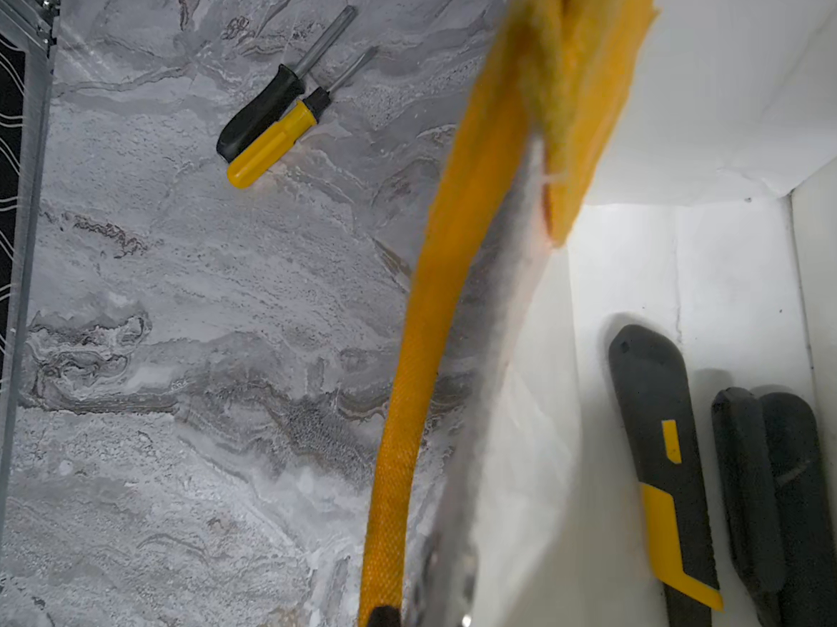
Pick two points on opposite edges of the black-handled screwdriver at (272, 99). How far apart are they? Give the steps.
Physical size ~ 14.6 cm
Opposite edges: (221, 155), (356, 8)
Size in pixels = sqrt((356 - 221)**2 + (155 - 8)**2) = 200 px
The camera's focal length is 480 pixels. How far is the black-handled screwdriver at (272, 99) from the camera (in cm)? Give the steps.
Distance from the camera = focal length * physical size / size in pixels = 480 * 14.6 / 200 = 35.0 cm
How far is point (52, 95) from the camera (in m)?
0.420
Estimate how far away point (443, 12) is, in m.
0.348
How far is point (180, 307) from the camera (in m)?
0.348
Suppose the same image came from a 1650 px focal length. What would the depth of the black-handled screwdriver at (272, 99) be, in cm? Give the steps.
Distance from the camera = focal length * physical size / size in pixels = 1650 * 14.6 / 200 = 120.5 cm
